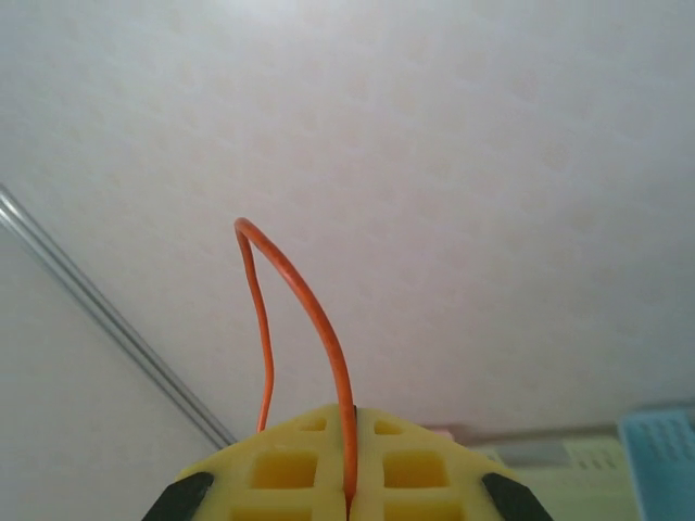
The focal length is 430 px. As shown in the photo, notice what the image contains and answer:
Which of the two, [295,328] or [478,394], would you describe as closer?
[478,394]

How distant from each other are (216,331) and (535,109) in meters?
0.585

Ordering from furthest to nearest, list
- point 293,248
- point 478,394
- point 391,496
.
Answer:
1. point 478,394
2. point 293,248
3. point 391,496

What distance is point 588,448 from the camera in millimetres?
486

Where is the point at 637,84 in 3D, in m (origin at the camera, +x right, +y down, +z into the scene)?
(0.223, -0.138, 0.326)

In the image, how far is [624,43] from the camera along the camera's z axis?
31.5 centimetres

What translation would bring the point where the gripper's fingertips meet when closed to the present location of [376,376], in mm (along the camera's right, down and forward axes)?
(42, 133, 548)

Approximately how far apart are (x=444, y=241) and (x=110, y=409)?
716 millimetres

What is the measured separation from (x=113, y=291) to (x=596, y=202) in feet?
2.564

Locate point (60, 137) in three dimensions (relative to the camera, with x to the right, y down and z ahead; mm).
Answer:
(-398, -176, 588)

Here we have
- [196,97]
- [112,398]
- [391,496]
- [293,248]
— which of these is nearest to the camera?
[391,496]

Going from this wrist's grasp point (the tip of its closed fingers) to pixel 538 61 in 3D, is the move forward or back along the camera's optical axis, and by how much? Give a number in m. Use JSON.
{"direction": "forward", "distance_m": 0.245}

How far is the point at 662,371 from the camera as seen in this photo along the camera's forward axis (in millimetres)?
465

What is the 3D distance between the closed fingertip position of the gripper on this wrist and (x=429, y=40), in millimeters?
348

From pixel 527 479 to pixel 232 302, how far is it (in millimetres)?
474

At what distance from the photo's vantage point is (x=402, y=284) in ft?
1.700

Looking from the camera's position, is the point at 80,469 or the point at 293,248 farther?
the point at 80,469

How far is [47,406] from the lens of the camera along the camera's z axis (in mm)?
726

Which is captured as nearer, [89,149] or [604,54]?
[604,54]

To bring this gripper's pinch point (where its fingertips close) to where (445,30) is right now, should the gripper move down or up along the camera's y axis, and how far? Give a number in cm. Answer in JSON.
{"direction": "up", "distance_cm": 22.5}

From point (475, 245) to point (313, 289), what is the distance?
226 mm

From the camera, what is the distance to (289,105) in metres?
0.431

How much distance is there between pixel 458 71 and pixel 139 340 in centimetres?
77.9

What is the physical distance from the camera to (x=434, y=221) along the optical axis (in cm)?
45.3

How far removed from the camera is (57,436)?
2.381 feet

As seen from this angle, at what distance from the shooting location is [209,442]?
0.942 m

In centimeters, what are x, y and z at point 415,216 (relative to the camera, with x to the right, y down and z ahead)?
(7.2, -5.0, 45.8)
